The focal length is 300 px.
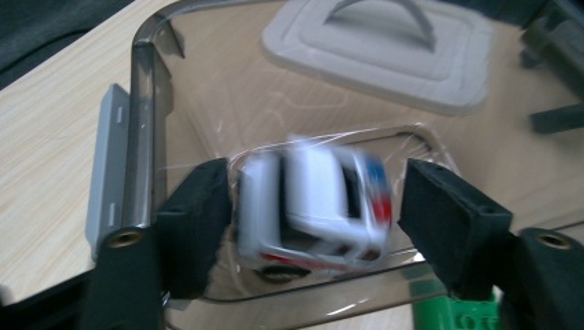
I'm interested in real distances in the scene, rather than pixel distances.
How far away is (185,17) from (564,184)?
32.2 centimetres

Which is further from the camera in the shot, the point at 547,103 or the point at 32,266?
the point at 547,103

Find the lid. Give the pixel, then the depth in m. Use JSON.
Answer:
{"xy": [386, 51], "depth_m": 0.322}

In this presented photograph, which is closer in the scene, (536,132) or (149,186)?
(149,186)

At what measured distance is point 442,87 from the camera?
30.1cm

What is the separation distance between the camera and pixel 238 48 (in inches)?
13.04

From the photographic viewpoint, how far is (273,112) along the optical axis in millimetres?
288

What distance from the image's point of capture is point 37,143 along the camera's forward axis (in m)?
0.27

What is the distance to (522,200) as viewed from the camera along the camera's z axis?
248 millimetres

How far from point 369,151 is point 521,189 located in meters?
0.13

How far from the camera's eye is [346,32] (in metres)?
0.34

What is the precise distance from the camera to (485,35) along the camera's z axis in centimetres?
33.8

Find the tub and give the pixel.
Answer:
[207,90]

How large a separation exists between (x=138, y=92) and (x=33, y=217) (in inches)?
7.23

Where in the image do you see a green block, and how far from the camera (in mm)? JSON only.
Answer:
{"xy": [451, 314], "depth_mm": 186}

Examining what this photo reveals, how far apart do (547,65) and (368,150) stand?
13.2cm

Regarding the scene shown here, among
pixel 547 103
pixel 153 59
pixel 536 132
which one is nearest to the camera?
pixel 153 59

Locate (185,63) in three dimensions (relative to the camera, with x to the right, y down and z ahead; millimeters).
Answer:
(-61, -58, 171)

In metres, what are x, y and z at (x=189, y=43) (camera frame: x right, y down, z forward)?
(-0.057, -0.068, 0.166)

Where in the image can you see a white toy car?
(316, 206)

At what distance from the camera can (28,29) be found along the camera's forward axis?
1.29m
